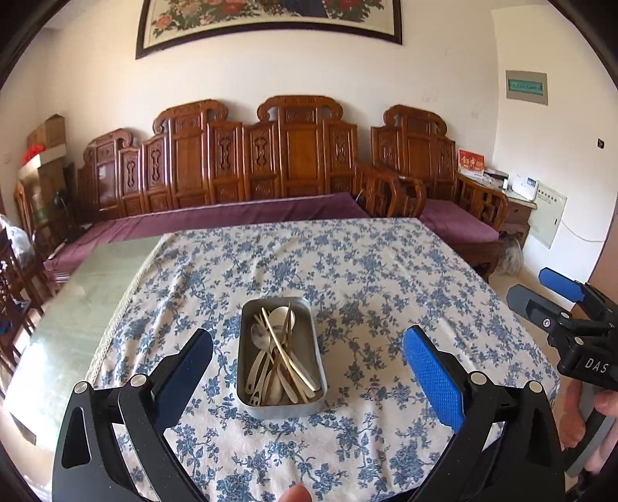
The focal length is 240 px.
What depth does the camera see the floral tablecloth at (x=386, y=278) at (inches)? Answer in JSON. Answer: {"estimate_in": 22.5}
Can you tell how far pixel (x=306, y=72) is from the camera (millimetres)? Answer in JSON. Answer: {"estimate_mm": 1127}
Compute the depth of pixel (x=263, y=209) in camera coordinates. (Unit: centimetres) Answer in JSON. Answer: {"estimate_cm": 123.8}
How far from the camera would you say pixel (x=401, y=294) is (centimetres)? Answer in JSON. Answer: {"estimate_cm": 51.7}
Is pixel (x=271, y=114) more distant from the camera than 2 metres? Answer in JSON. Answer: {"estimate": false}
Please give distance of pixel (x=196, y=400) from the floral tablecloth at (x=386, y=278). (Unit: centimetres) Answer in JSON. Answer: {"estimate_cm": 49.3}
